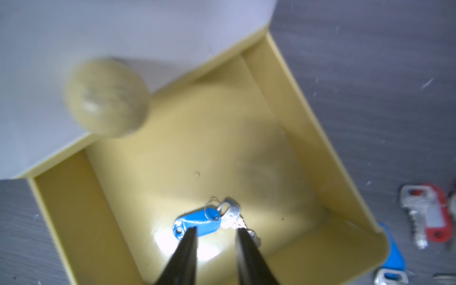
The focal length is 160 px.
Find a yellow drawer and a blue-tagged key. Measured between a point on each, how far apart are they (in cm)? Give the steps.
Yellow drawer: at (230, 137), depth ≈ 16.0 cm
Blue-tagged key: at (206, 222), depth ≈ 15.3 cm
Gap in the image plane ≈ 8.0 cm
Depth gap = 16.0 - 15.3 = 0.7 cm
Straight-line distance = sqrt(gap in the image plane^2 + depth gap^2) = sqrt(8.0^2 + 0.7^2) = 8.0 cm
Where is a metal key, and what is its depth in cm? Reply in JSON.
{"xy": [231, 219], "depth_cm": 15.4}
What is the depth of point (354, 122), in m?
0.16
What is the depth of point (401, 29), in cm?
16.4
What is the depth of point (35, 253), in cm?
16.3
